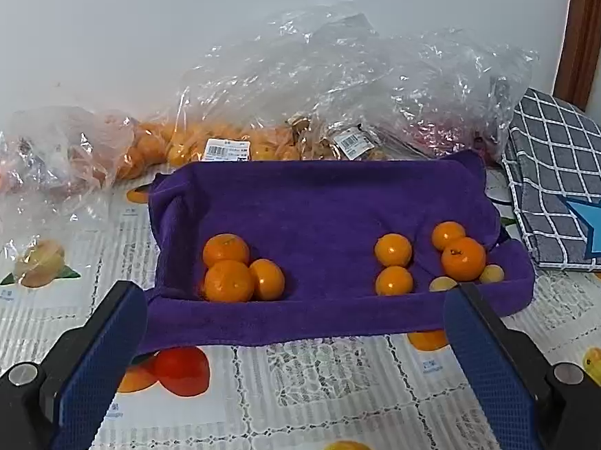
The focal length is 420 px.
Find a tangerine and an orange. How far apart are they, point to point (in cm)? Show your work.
Tangerine: at (227, 246), depth ~ 36.4 cm
Orange: at (465, 258), depth ~ 35.3 cm
Offset across the image ~ 21.2 cm
Depth offset = 36.4 - 35.3 = 1.1 cm
Straight-line distance = sqrt(offset across the image**2 + depth offset**2) = sqrt(21.2**2 + 1.1**2) = 21.2 cm
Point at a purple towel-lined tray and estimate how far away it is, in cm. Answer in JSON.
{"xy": [315, 218], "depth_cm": 44.9}
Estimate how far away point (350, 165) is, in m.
0.486
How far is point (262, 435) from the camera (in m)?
0.248
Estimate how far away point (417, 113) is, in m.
0.545
